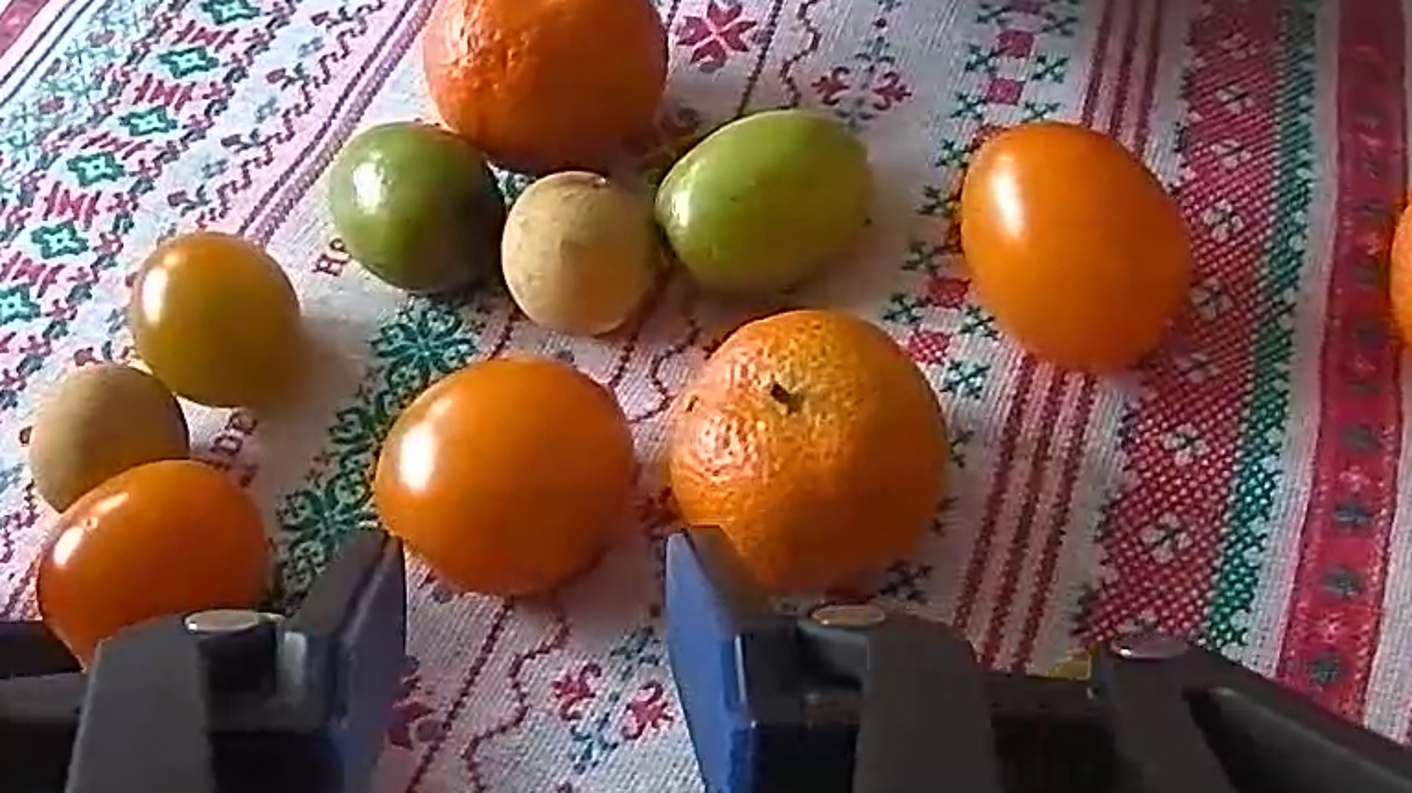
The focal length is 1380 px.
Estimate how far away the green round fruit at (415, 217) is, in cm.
22.9
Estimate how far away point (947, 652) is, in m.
0.09
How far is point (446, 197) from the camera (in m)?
0.22
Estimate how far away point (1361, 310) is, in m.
0.19
